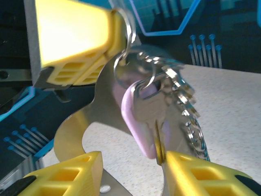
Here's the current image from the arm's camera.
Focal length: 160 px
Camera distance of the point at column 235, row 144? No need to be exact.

About 37 cm.

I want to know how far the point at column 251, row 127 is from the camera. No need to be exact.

It's 38 cm away.

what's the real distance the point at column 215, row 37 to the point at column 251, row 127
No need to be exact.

Estimated: 30 cm.

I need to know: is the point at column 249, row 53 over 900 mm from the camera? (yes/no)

No.

